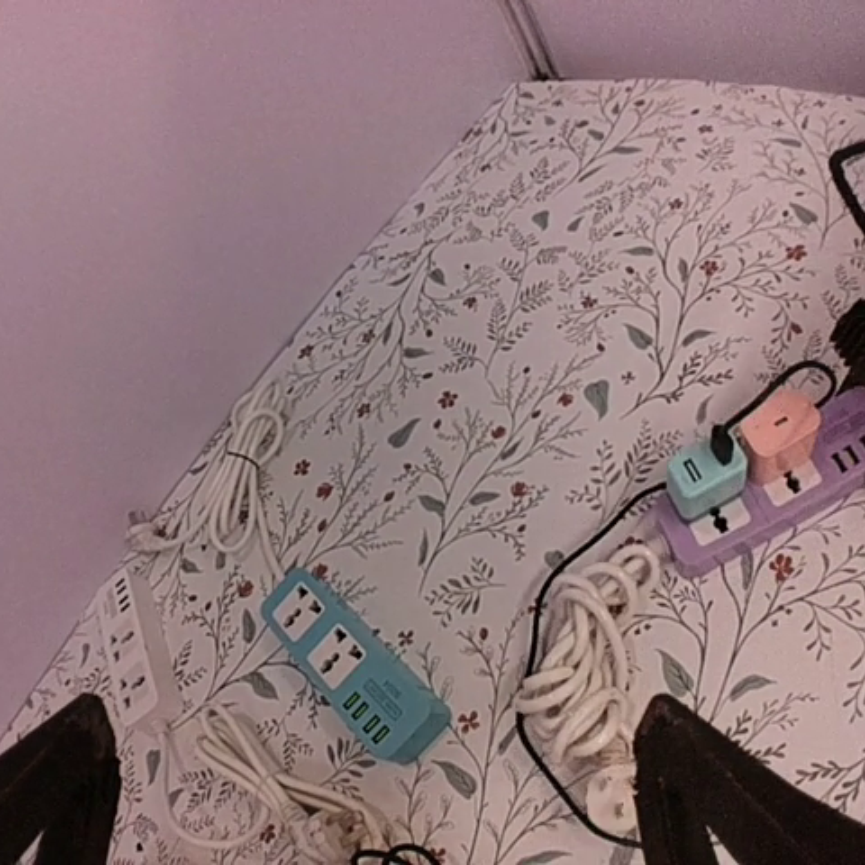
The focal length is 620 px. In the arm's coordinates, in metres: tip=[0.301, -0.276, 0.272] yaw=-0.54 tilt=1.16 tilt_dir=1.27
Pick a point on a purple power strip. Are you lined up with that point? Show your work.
Purple power strip: at (856, 433)
Going straight down, the gripper lands at: (607, 790)
Offset right in the image ≈ 0.191 m
Offset up in the image ≈ 0.158 m
Image right, in the arm's axes = (cos(yaw), sin(yaw)) = (cos(-0.54), sin(-0.54)) = (0.858, -0.514)
Image up, in the arm's axes = (-sin(yaw), cos(yaw)) = (0.514, 0.858)
Move = offset right × image right + offset up × image up = 0.191 × (0.858, -0.514) + 0.158 × (0.514, 0.858) = (0.245, 0.037) m
New position = tip + move = (0.301, -0.276) + (0.245, 0.037) = (0.546, -0.239) m
Length of the move = √(0.245² + 0.037²) = 0.248 m
Lined up (within 0.02 m)? 0.248 ≥ 0.02, so no
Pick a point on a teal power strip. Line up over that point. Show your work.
Teal power strip: at (397, 716)
Going straight down, the gripper lands at: (607, 790)
Offset right in the image ≈ -0.115 m
Offset up in the image ≈ 0.057 m
Image right, in the arm's axes = (cos(yaw), sin(yaw)) = (cos(-0.54), sin(-0.54)) = (0.858, -0.514)
Image up, in the arm's axes = (-sin(yaw), cos(yaw)) = (0.514, 0.858)
Move = offset right × image right + offset up × image up = -0.115 × (0.858, -0.514) + 0.057 × (0.514, 0.858) = (-0.069, 0.108) m
New position = tip + move = (0.301, -0.276) + (-0.069, 0.108) = (0.232, -0.168) m
Length of the move = √((-0.069)² + 0.108²) = 0.128 m
Lined up before moving (within 0.02 m)? 0.128 ≥ 0.02, so no
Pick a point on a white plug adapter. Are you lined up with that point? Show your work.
White plug adapter: at (145, 685)
Going straight down, the gripper lands at: (607, 790)
Offset right in the image ≈ -0.346 m
Offset up in the image ≈ 0.093 m
Image right, in the arm's axes = (cos(yaw), sin(yaw)) = (cos(-0.54), sin(-0.54)) = (0.858, -0.514)
Image up, in the arm's axes = (-sin(yaw), cos(yaw)) = (0.514, 0.858)
Move = offset right × image right + offset up × image up = -0.346 × (0.858, -0.514) + 0.093 × (0.514, 0.858) = (-0.249, 0.258) m
New position = tip + move = (0.301, -0.276) + (-0.249, 0.258) = (0.052, -0.018) m
Length of the move = √((-0.249)² + 0.258²) = 0.359 m
Lined up (within 0.02 m)? 0.359 ≥ 0.02, so no
